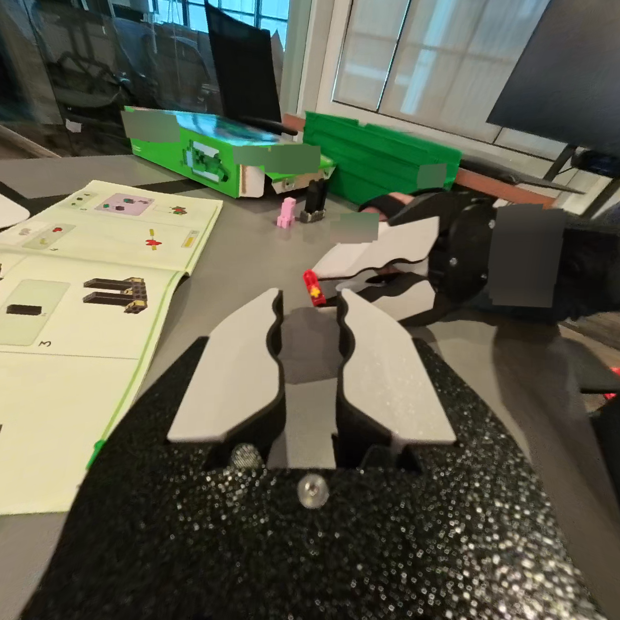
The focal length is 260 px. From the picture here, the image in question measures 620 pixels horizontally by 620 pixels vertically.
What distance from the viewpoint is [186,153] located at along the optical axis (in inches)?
17.13

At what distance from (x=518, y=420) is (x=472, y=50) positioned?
168.79 inches

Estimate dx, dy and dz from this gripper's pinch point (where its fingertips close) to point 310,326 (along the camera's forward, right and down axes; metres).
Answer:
(0.099, 0.000, 0.024)

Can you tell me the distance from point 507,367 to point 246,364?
27.7 cm

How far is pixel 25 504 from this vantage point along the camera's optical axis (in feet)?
0.39

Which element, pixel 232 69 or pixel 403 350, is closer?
pixel 403 350

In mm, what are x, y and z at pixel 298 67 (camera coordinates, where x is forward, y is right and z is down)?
(3450, -156, -3218)

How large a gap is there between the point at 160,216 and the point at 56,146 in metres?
3.06

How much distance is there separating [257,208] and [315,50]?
427.9 cm

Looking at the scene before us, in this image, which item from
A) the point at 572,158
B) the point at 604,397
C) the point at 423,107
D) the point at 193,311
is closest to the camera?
the point at 193,311

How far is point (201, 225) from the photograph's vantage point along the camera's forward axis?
1.121ft

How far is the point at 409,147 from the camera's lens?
43.8 centimetres

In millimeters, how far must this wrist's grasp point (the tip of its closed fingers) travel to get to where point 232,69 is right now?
1405

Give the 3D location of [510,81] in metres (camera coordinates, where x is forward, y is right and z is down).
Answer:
(1.917, 1.476, -1.681)

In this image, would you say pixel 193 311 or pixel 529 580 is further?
pixel 193 311

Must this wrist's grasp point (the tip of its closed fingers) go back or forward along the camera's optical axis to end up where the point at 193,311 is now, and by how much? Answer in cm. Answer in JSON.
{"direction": "forward", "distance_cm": 8.4}

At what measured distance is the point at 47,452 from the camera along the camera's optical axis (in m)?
0.13

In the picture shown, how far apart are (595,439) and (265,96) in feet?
5.38

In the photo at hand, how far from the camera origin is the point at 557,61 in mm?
1763

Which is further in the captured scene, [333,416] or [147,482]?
[333,416]

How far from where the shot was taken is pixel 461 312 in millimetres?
315

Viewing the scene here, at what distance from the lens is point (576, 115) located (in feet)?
6.00

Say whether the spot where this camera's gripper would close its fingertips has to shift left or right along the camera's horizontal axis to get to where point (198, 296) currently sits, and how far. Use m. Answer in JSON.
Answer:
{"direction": "left", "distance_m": 0.105}

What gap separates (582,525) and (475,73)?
4294 millimetres

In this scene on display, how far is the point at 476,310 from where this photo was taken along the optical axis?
1.063 ft

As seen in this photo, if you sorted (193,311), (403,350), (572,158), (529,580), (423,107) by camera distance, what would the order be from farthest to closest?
(423,107) > (572,158) > (193,311) > (403,350) > (529,580)

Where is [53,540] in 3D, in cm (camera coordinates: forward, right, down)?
(11.1, -11.0, 9.9)
